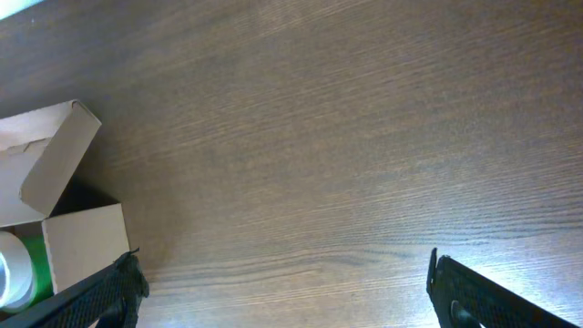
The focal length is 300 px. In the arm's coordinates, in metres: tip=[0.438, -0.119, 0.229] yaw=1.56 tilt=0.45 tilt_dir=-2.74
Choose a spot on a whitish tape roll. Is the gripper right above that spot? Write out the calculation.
Whitish tape roll: at (16, 292)
Going straight down, the gripper lands at: (331, 190)
Gap right in the picture ~ -0.360 m
Gap up in the picture ~ -0.121 m
Picture right, in the arm's axes = (cos(yaw), sin(yaw)) = (cos(1.56), sin(1.56)) = (0.011, 1.000)
Picture up, in the arm's axes = (-sin(yaw), cos(yaw)) = (-1.000, 0.011)
Move = gap right * picture right + gap up * picture up = -0.360 * (0.011, 1.000) + (-0.121) * (-1.000, 0.011) = (0.117, -0.361) m
Goal = tip + move = (0.438, -0.119) + (0.117, -0.361) = (0.555, -0.480) m
Length of the move = sqrt(0.117**2 + (-0.361)**2) = 0.379 m
Lined up (within 0.02 m)? 0.379 >= 0.02, so no
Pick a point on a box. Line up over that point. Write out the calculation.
Box: at (39, 174)
Going straight down, the gripper lands at: (331, 190)
Gap right in the picture ~ -0.278 m
Gap up in the picture ~ 0.020 m
Picture right, in the arm's axes = (cos(yaw), sin(yaw)) = (cos(1.56), sin(1.56)) = (0.011, 1.000)
Picture up, in the arm's axes = (-sin(yaw), cos(yaw)) = (-1.000, 0.011)
Move = gap right * picture right + gap up * picture up = -0.278 * (0.011, 1.000) + 0.020 * (-1.000, 0.011) = (-0.023, -0.278) m
Goal = tip + move = (0.438, -0.119) + (-0.023, -0.278) = (0.415, -0.397) m
Length of the move = sqrt((-0.023)**2 + (-0.278)**2) = 0.279 m
Already lined up (within 0.02 m)? 0.279 >= 0.02, so no
